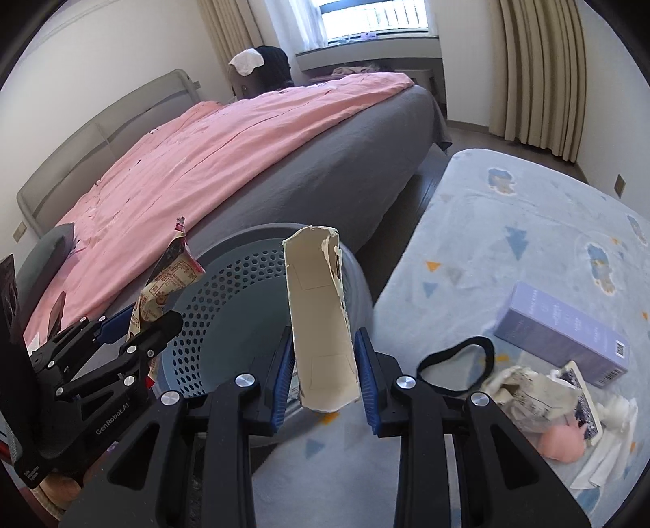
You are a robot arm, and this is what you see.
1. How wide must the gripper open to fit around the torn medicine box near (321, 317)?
2.5 cm
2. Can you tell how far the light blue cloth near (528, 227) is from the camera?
23.9 cm
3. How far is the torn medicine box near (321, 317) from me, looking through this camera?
10.7 cm
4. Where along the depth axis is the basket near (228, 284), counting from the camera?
35.7 cm
